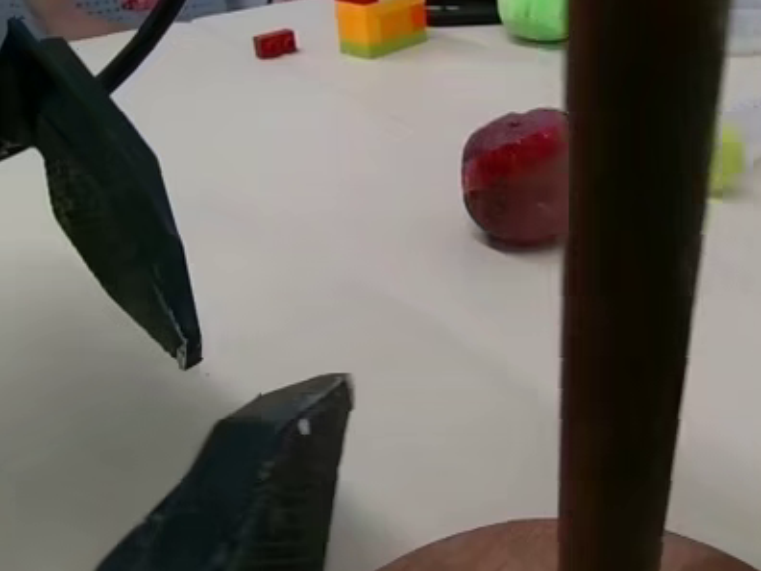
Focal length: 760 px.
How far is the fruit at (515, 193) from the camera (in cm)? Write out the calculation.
Physical size ≈ 5.5 cm
Edges: (515, 114), (515, 245)
Size in the image = 245 - 114 = 131 px
Depth = focal length · physical size / size in the image = 760 · 5.5 / 131 = 31.9 cm
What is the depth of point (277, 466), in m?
0.073
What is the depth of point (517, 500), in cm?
21.0
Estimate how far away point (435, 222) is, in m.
0.354
